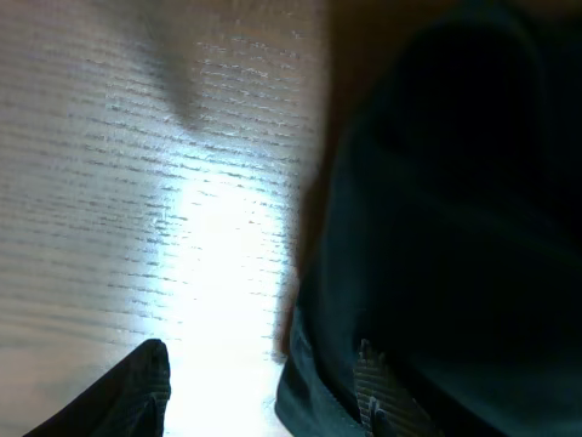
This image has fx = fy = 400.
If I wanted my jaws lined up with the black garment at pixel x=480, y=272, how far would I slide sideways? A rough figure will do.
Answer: 3 in right.
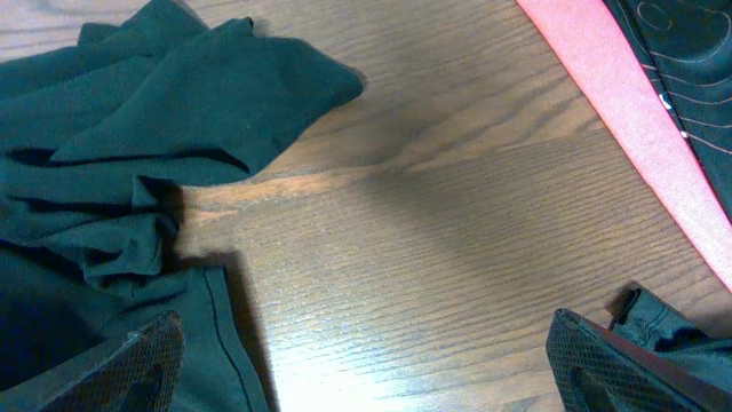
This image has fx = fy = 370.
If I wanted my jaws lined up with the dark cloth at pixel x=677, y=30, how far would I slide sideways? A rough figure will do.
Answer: 10 in right.
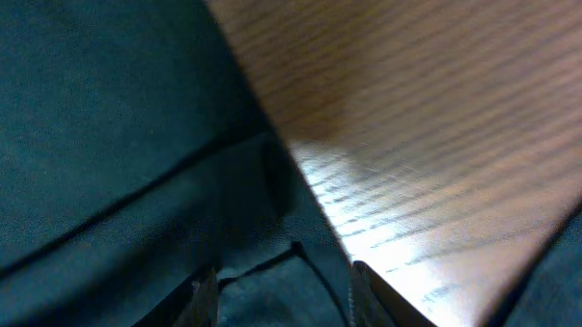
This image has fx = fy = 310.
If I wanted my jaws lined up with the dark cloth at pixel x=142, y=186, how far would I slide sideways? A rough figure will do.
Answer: 2 in left.
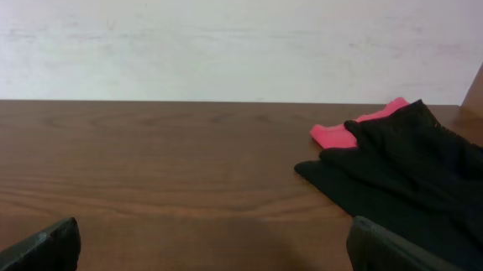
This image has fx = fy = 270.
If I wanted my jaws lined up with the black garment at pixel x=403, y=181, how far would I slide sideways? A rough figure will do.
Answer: 10 in right.
